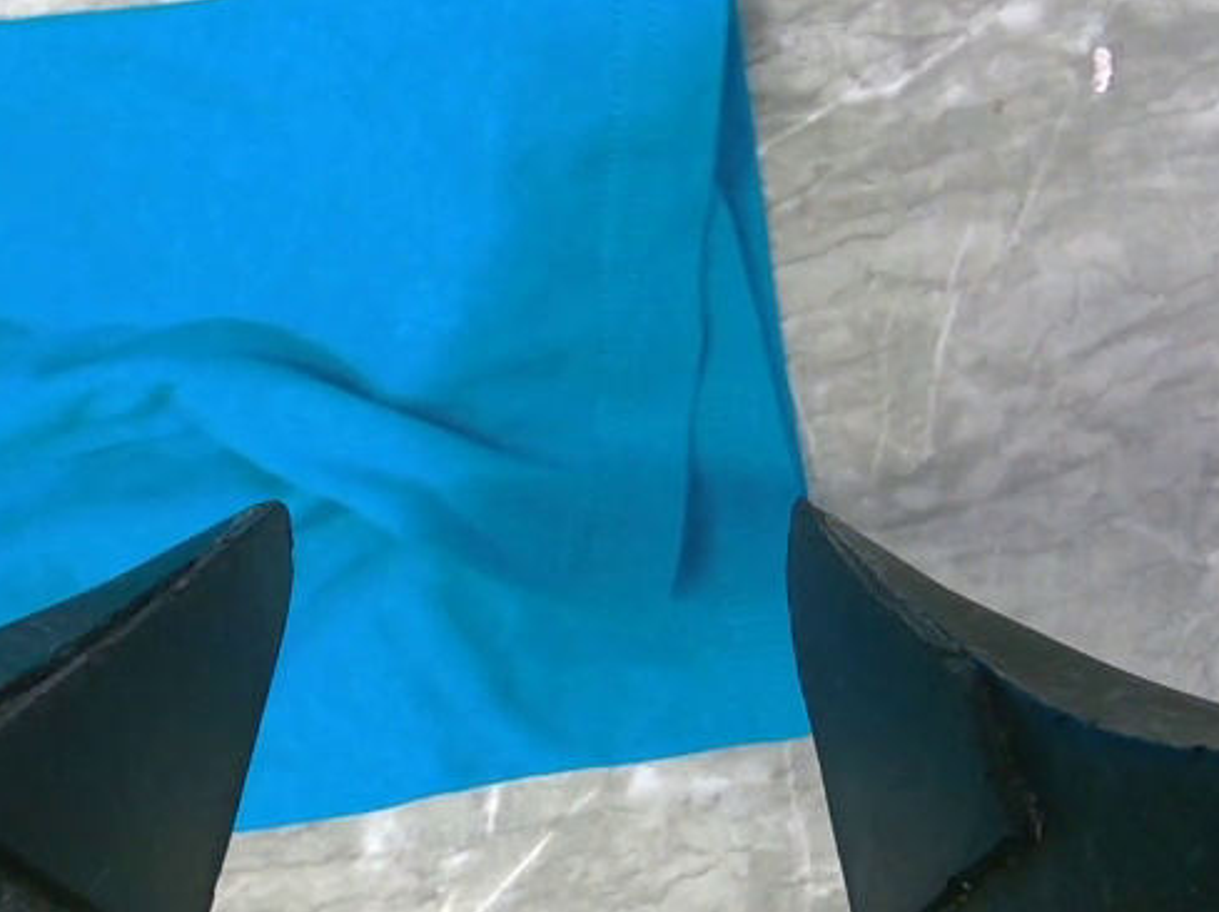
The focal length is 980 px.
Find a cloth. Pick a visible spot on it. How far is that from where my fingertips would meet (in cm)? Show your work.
Where the fingertips would meet: at (532, 530), depth: about 14.9 cm
Cloth: at (395, 252), depth: about 21.8 cm
Forward = object depth - fingertip depth = 21.8 - 14.9 = 6.9 cm
Right of the fingertips: about -3.3 cm
Down from the fingertips: about -5.3 cm
Distance = sqrt(forward^2 + right^2 + down^2) = sqrt(6.9^2 + (-3.3)^2 + (-5.3)^2) = 9.3 cm
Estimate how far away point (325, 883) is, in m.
0.24
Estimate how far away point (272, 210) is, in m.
0.22
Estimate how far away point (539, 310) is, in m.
0.21
